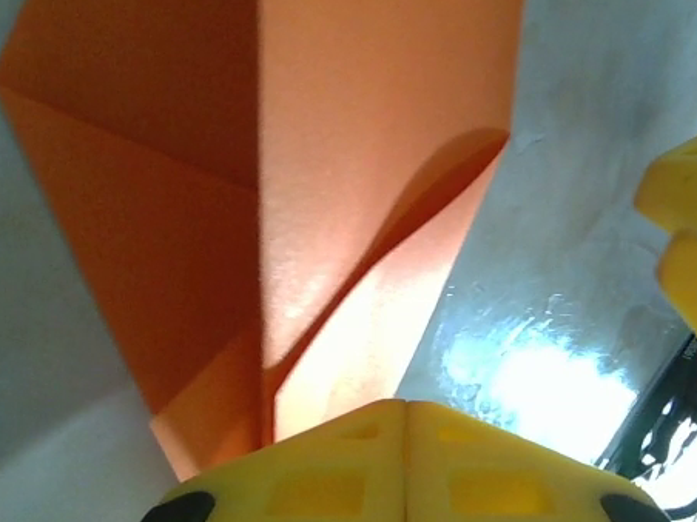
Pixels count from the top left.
- gap fingertips the orange sheet at pixel x=255, y=74: 59 millimeters
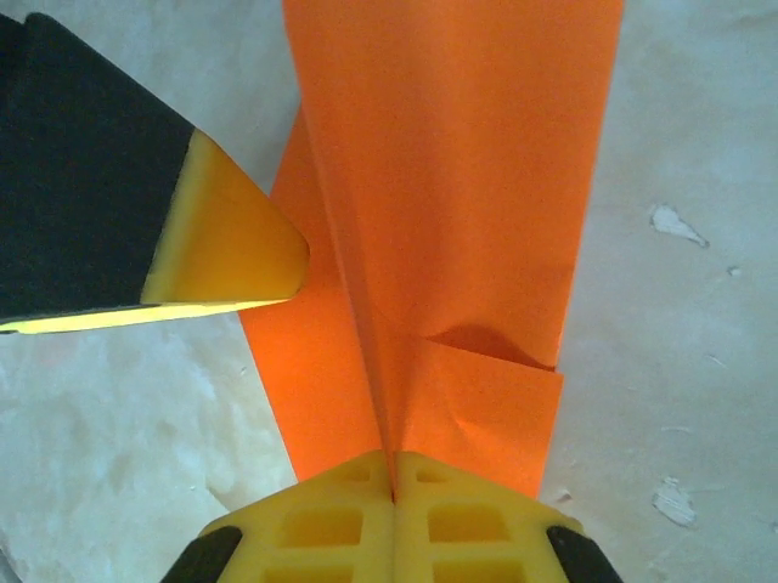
- gap fingertips the orange paper at pixel x=435, y=173: 73 millimeters
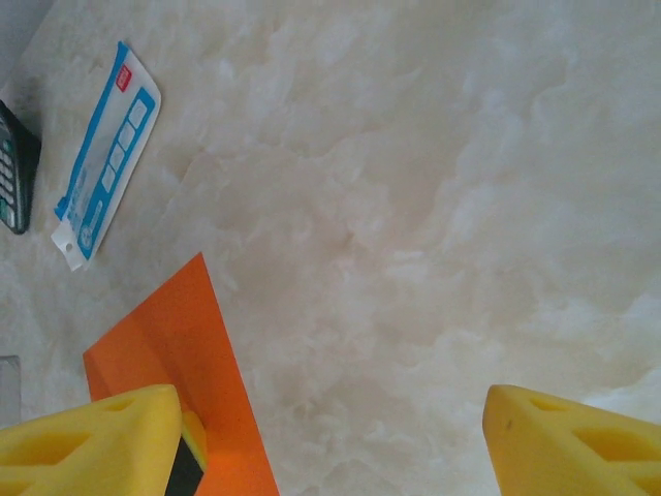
- gap fingertips the bright orange paper sheet at pixel x=170, y=341: 220 millimeters
